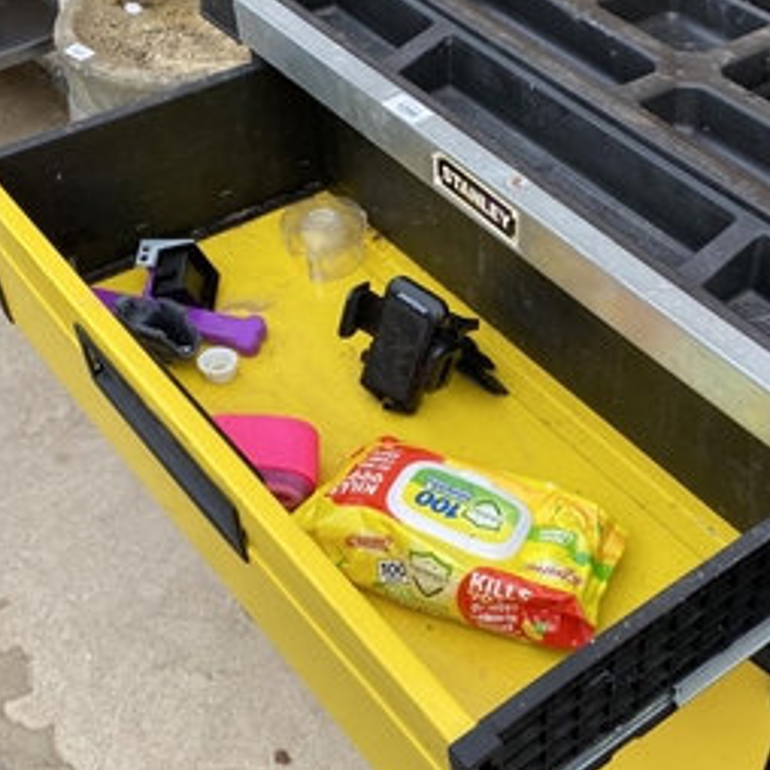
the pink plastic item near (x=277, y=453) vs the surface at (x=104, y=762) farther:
surface at (x=104, y=762)
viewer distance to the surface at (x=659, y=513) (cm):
151.8
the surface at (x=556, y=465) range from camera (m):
1.556
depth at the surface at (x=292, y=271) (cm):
172.0
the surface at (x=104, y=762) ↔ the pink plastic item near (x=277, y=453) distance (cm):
72.0
